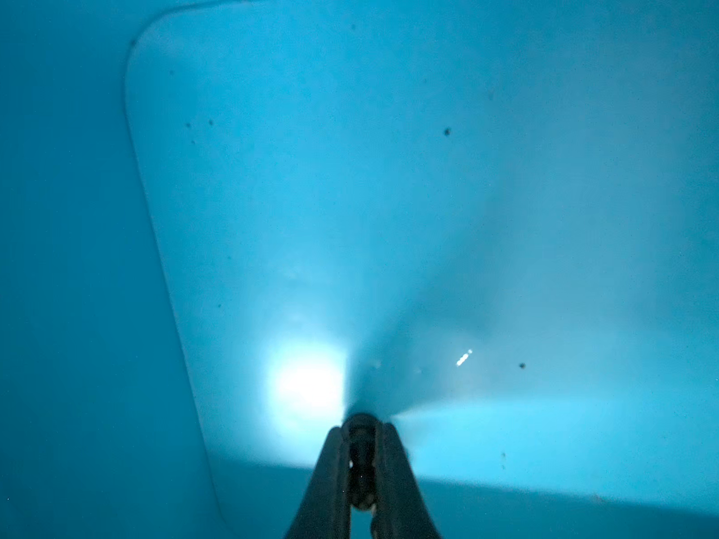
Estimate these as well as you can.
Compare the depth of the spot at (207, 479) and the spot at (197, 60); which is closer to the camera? The spot at (197, 60) is in front.
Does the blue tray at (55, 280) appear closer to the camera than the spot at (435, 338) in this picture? Yes
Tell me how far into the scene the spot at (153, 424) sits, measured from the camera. That's 0.093 m.
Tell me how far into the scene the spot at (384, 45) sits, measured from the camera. It's 0.070 m away.
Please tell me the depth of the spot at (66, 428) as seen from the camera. 0.068 m from the camera.
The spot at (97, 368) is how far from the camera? Depth: 0.075 m.
